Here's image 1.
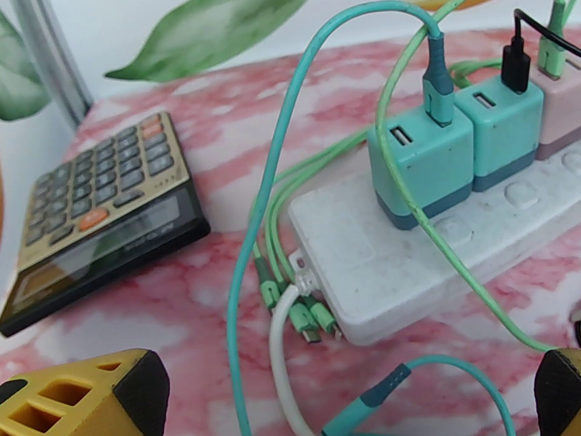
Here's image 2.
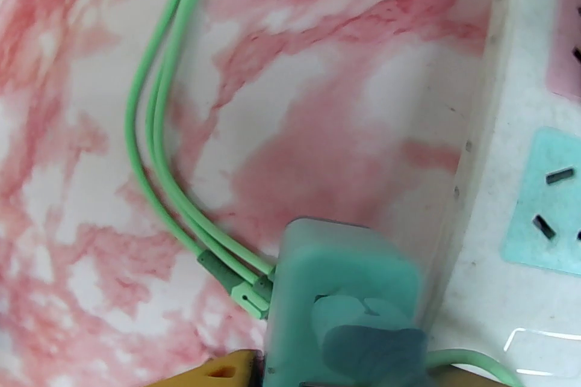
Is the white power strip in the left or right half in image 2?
right
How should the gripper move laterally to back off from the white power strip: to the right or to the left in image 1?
left
